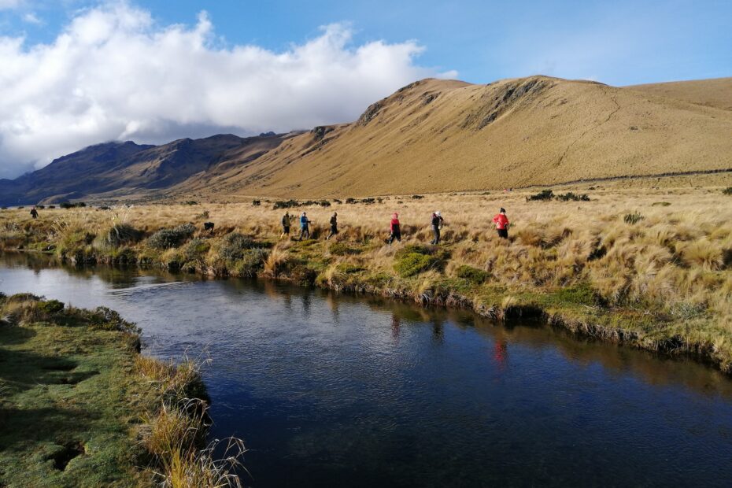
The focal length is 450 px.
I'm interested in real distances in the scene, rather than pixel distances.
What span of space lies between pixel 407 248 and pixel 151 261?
1697 cm

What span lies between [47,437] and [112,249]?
26.7m

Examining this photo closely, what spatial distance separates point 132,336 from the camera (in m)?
12.8

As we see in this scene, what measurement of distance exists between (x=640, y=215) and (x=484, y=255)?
936 centimetres

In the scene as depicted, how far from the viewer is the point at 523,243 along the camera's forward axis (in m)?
21.0

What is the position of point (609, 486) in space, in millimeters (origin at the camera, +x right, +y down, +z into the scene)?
(3992, 3966, 7379)

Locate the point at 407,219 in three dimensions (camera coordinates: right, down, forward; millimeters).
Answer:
(2823, -1640, 30766)

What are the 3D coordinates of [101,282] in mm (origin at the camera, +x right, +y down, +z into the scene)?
(-13720, 1977, 23328)

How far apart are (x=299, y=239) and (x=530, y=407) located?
21448mm

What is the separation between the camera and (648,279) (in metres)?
15.6

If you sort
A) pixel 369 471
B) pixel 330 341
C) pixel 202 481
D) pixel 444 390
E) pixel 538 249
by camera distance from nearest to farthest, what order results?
pixel 202 481
pixel 369 471
pixel 444 390
pixel 330 341
pixel 538 249

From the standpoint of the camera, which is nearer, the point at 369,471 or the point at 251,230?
the point at 369,471

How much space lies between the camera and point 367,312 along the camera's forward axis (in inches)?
685

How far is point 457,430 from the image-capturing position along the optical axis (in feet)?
28.9

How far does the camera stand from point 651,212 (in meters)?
25.4

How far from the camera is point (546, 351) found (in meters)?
13.2

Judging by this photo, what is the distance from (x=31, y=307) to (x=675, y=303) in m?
19.9

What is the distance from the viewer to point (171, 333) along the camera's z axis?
48.0ft

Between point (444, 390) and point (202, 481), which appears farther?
point (444, 390)

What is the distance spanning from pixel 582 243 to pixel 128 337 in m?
17.3

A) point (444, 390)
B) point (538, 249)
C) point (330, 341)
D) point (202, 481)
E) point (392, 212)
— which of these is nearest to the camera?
point (202, 481)

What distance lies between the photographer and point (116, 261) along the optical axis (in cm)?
2956

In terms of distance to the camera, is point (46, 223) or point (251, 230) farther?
point (46, 223)
